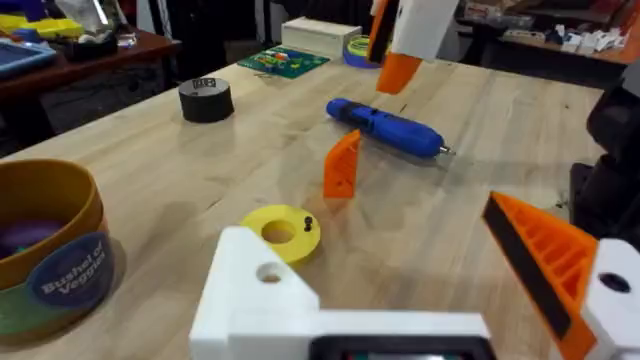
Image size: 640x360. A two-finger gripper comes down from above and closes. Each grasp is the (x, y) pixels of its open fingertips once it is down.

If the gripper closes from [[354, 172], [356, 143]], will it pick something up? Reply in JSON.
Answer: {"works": true}

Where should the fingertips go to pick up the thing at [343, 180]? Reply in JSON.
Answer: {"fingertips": [[319, 156], [367, 158]]}

